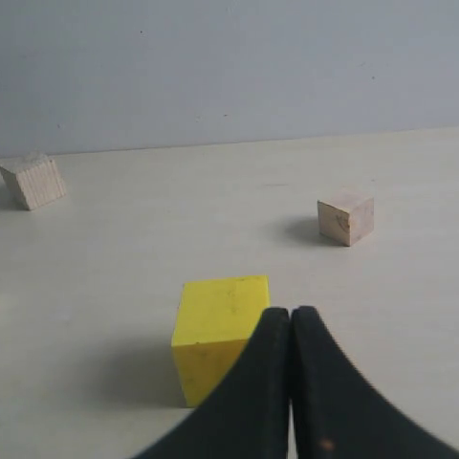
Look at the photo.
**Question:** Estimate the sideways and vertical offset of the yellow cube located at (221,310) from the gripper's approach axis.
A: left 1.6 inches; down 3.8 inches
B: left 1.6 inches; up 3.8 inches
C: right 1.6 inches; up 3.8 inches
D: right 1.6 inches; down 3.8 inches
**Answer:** A: left 1.6 inches; down 3.8 inches

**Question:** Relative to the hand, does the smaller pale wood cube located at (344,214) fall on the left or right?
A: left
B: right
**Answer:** B: right

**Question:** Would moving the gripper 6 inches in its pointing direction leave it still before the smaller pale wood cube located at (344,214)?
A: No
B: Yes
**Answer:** B: Yes

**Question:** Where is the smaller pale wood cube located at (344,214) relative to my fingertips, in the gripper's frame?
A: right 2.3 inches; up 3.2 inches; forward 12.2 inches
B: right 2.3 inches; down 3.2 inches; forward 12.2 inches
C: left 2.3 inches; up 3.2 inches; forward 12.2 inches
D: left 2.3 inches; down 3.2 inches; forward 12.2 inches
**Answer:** B: right 2.3 inches; down 3.2 inches; forward 12.2 inches

